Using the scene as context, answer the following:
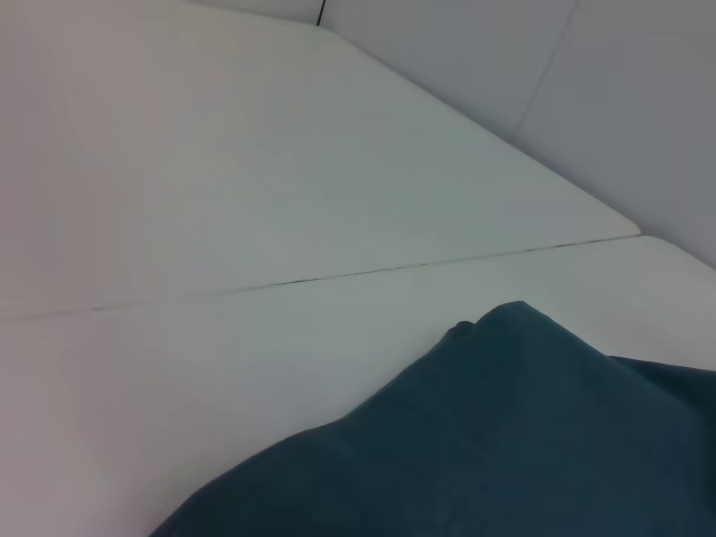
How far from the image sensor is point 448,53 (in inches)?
35.29

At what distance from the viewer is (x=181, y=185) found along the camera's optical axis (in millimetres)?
455

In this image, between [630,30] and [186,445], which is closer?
[186,445]

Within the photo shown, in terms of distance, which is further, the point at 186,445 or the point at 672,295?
the point at 672,295

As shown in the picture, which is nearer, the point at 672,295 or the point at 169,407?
the point at 169,407

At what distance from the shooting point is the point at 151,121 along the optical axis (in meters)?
0.529

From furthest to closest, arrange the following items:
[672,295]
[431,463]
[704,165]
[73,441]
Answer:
[704,165] > [672,295] > [431,463] > [73,441]

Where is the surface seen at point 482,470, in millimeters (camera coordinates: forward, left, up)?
(296, -57, -85)

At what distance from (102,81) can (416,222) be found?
0.285m

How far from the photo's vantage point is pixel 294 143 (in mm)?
590

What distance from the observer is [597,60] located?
754 mm

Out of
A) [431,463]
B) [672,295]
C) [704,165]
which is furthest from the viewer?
[704,165]

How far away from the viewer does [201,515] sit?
9.29 inches

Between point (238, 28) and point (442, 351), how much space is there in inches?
25.33

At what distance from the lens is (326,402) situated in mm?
317

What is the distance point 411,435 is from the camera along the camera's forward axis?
301 millimetres

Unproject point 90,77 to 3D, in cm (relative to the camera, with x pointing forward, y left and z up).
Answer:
(56.4, 21.3, 16.1)

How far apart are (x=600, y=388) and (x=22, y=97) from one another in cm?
42.8

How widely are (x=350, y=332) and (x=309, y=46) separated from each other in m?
0.637

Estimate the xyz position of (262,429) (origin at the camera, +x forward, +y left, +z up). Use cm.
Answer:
(28.8, 3.7, -6.6)

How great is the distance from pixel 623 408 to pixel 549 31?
57.0 centimetres

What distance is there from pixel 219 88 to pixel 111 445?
0.460 meters

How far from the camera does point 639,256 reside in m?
0.635
